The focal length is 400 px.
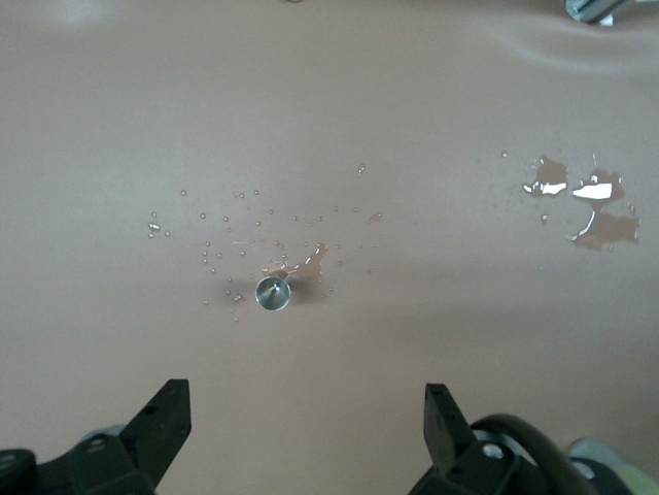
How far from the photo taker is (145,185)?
64.3 cm

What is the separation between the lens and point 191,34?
0.632 meters

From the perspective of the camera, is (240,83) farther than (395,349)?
No

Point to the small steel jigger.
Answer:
[272, 292]

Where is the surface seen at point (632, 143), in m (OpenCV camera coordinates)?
(0.519, -0.187, 0.684)

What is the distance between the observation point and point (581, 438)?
0.715 m

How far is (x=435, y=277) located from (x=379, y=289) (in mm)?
97

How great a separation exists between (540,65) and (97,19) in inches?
28.42

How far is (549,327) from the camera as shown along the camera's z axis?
27.48 inches

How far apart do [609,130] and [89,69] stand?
0.867 metres

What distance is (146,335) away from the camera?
0.660 meters

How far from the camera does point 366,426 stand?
0.691 m

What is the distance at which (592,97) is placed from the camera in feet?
2.212

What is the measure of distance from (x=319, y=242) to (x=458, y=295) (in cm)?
25.5

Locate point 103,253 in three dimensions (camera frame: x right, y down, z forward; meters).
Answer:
(-0.374, 0.002, 0.647)

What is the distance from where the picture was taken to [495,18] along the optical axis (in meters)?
0.652
